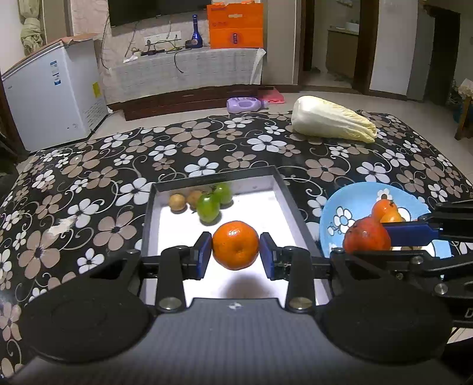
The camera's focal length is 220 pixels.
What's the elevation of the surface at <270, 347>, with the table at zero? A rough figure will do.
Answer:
169 mm
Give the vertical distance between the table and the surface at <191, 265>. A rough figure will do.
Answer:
127 mm
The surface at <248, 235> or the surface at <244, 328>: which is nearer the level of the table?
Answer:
The surface at <248, 235>
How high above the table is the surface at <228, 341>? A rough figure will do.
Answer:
168 mm
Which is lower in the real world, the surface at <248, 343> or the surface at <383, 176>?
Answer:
The surface at <383, 176>
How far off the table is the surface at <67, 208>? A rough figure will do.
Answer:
0 mm
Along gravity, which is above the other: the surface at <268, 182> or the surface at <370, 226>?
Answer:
The surface at <370, 226>
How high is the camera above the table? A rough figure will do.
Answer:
225 mm
